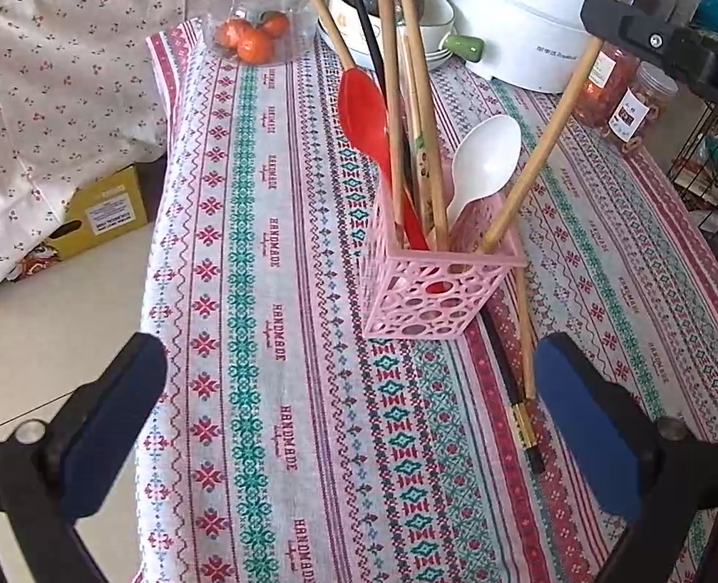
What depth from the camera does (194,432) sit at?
9.33 inches

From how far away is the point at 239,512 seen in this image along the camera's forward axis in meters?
0.220

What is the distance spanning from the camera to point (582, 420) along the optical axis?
8.6 centimetres

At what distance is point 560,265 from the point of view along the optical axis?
0.358 m

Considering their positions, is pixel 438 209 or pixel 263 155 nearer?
pixel 438 209

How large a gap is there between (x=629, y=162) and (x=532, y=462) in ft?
1.372

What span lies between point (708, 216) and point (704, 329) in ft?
1.024

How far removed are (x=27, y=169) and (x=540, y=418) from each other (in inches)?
25.00

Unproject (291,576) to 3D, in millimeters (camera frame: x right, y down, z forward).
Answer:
(-35, 161, 205)

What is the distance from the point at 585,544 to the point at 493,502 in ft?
0.266

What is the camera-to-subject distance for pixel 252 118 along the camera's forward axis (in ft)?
1.244

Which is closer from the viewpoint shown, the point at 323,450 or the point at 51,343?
the point at 323,450

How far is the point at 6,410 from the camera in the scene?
18.02 inches

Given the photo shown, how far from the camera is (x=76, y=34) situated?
0.394m

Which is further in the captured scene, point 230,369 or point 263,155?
point 263,155

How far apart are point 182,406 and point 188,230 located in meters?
0.132

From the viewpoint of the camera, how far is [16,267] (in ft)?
1.720

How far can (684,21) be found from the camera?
878 millimetres

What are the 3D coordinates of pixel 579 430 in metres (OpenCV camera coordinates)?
(0.049, 0.033, 0.087)

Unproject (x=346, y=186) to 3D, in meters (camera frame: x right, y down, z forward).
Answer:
(-0.011, -0.087, 0.357)

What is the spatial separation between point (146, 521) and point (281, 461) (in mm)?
89

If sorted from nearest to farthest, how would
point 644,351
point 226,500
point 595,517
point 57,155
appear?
point 226,500 → point 595,517 → point 644,351 → point 57,155

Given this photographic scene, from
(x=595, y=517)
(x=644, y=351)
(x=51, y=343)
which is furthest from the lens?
(x=51, y=343)
